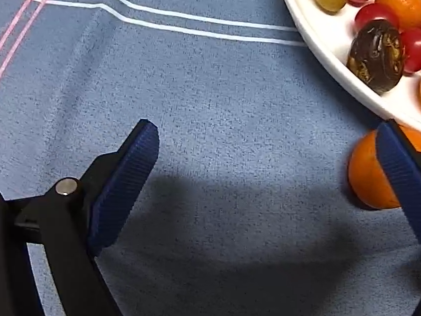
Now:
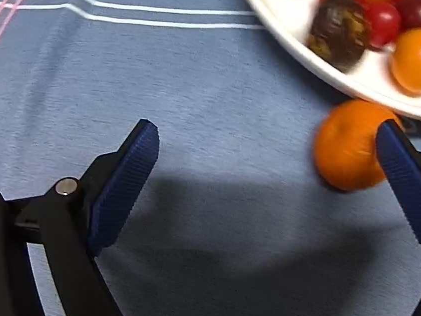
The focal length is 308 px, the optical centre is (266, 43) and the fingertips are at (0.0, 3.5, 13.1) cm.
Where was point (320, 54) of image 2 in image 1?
[360, 77]
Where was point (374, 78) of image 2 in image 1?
[405, 101]
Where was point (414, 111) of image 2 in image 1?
out of view
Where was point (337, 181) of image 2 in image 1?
[368, 199]
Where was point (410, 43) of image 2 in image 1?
out of view
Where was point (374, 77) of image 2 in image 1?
[404, 101]
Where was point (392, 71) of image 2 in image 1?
[420, 96]
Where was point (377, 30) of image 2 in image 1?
[410, 56]
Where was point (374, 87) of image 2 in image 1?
[403, 110]
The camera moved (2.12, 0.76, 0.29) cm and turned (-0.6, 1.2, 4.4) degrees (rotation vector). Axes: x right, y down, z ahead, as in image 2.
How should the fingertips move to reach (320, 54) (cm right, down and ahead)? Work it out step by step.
In image 1: (360, 77)
Lens distortion: too large to triangulate
Depth ≈ 16.4 cm
Right of the camera = (x − centre x) × depth / focal length = (320 − 266) × 16.4 / 308 = 2.9 cm
Down from the camera = (y − centre y) × depth / focal length = (54 − 43) × 16.4 / 308 = 0.6 cm
Offset = (right, down, depth) − fingertips = (2.9, 0.6, 16.4) − (0.0, 3.5, 13.1) = (2.9, -2.9, 3.3) cm
Is that point where the fingertips would close? no
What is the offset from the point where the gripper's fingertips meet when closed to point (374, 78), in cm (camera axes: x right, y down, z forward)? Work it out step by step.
In image 1: (405, 101)
Lens distortion: too large to triangulate
Depth ≈ 18.5 cm
Right of the camera ≈ 6.8 cm
Down from the camera ≈ 2.2 cm
Offset = (right, down, depth) − fingertips = (6.8, 2.2, 18.5) − (0.0, 3.5, 13.1) = (6.8, -1.3, 5.4) cm
Is that point where the fingertips would close? no
